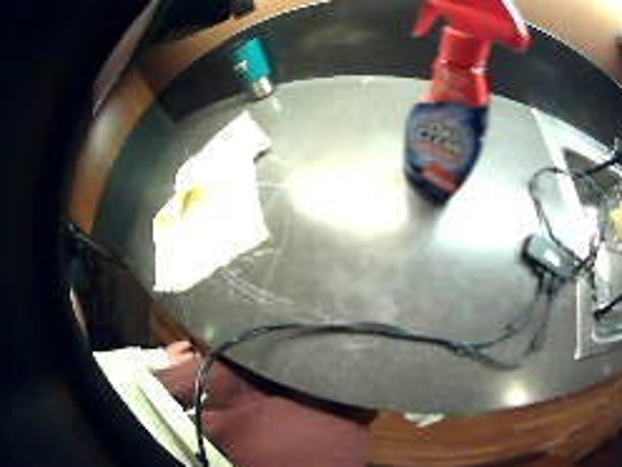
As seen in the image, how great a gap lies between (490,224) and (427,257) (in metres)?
0.11

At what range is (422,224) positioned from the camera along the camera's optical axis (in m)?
0.24

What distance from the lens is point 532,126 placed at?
0.668 feet

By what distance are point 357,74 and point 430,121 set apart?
37.1 centimetres

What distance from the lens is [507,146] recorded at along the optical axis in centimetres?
21.9

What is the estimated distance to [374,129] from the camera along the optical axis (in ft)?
1.04

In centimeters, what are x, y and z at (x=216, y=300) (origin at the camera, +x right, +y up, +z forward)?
(-16.8, -11.0, 32.7)

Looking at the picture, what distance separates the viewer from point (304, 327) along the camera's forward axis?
0.794 feet

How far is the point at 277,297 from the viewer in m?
0.28

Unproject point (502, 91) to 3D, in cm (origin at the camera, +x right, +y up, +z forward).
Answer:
(39.5, 33.2, 23.6)

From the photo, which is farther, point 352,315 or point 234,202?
point 234,202

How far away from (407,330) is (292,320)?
14.8cm

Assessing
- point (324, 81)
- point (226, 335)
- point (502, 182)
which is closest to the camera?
point (502, 182)

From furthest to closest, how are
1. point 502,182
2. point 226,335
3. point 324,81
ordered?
point 324,81 > point 226,335 > point 502,182

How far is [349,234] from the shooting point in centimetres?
27.2

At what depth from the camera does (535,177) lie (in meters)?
0.18

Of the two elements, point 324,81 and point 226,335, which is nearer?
point 226,335

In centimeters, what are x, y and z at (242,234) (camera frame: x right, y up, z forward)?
(-11.7, -0.3, 34.1)

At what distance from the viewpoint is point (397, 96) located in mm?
336

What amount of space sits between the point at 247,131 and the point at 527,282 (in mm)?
588

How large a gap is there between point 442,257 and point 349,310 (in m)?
0.13

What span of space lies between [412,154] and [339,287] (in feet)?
0.61
